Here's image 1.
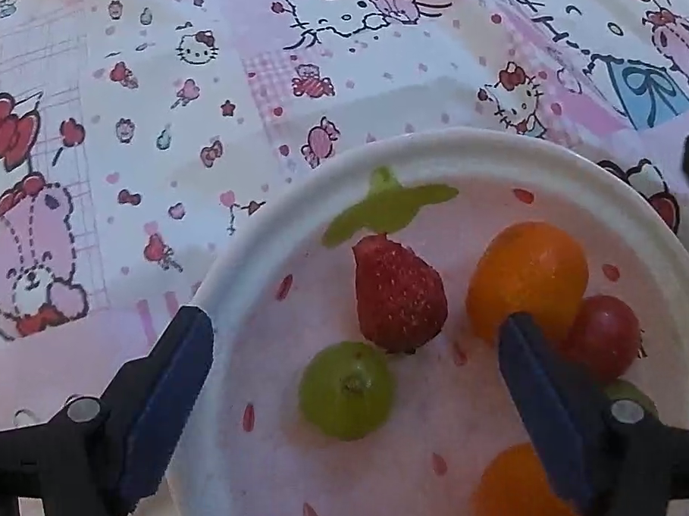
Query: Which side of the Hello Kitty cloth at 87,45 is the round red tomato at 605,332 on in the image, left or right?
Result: Right
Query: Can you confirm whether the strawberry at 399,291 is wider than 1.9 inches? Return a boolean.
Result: False
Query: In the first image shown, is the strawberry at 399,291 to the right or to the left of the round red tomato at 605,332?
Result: Left
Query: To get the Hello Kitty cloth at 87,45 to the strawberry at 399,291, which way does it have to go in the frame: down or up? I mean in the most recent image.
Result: Down
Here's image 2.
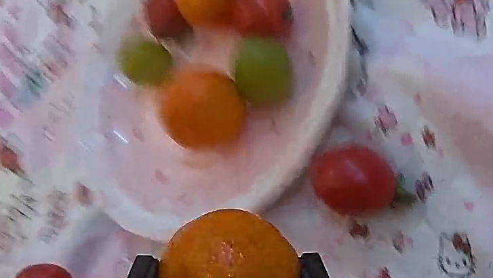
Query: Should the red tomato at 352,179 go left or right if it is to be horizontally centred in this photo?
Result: Left
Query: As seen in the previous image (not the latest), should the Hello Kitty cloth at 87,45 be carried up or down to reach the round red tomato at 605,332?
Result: Down
